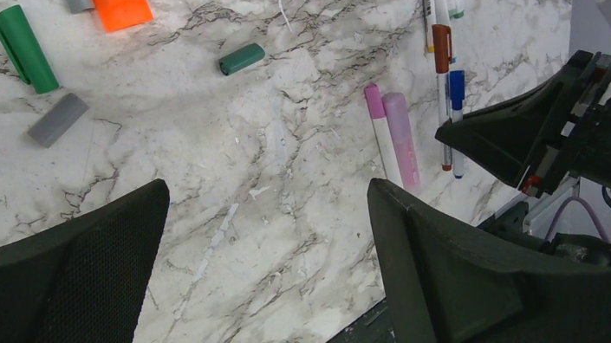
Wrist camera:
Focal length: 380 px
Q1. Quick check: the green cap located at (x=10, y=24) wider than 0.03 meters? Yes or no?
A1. No.

